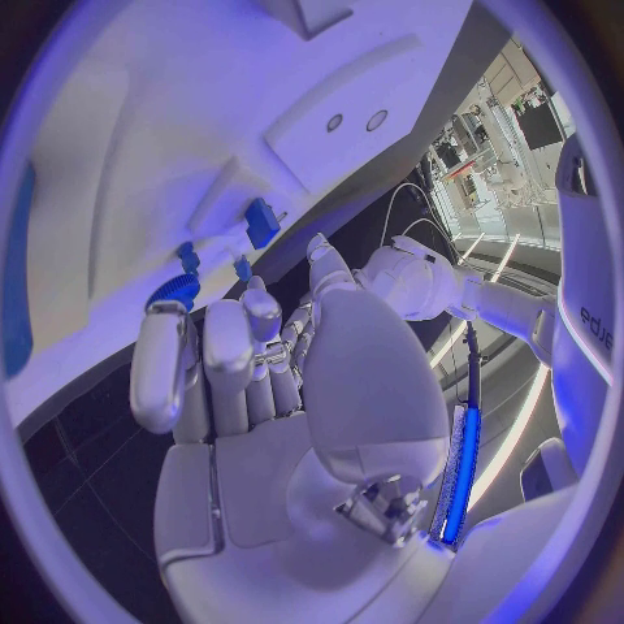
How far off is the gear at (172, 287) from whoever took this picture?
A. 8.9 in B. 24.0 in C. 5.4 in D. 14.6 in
C
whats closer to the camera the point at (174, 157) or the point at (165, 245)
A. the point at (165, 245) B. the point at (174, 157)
B
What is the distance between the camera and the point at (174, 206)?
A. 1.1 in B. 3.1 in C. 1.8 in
B
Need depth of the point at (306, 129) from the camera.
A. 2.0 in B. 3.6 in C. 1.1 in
B
